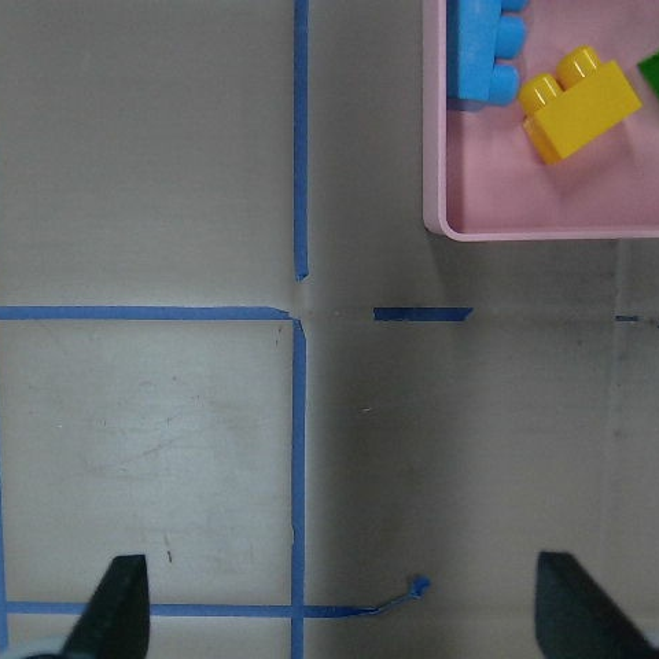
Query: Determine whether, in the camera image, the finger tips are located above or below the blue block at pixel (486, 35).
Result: Below.
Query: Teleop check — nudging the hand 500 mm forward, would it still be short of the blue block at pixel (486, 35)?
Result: Nope.
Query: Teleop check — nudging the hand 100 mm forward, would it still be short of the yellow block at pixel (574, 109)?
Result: Yep.
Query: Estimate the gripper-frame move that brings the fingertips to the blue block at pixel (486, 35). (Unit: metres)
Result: 0.112 to the right, 0.224 up, 0.291 forward
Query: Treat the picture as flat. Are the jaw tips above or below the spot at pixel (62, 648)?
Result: Above.
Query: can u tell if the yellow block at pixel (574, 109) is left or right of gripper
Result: right
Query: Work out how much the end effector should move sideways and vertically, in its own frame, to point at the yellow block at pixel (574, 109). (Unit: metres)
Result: 0.173 to the right, 0.176 up
